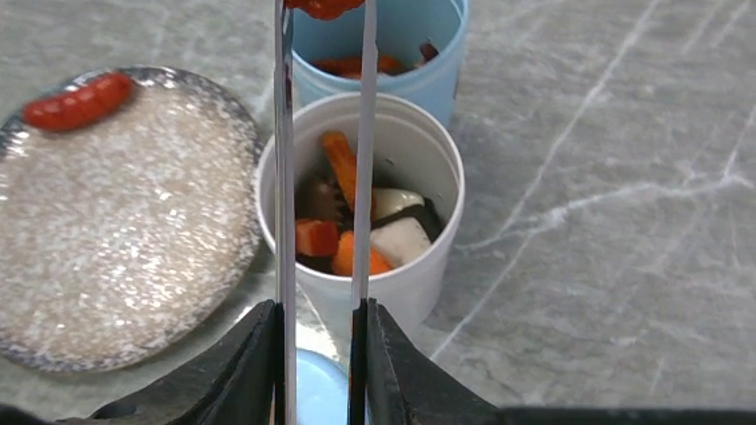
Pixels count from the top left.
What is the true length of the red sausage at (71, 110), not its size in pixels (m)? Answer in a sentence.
The overall length of the red sausage at (71, 110) works out to 0.095 metres.
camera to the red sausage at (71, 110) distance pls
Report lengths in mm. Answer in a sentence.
The red sausage at (71, 110) has a depth from the camera of 445 millimetres.
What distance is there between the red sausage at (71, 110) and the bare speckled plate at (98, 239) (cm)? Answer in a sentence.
A straight line from the red sausage at (71, 110) to the bare speckled plate at (98, 239) would be 11.7 centimetres long.
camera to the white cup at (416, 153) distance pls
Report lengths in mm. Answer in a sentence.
In camera coordinates, the white cup at (416, 153) has a depth of 306 millimetres.
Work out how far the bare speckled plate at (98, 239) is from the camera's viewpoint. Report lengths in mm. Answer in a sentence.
From the viewpoint of this photo, the bare speckled plate at (98, 239) is 426 millimetres away.
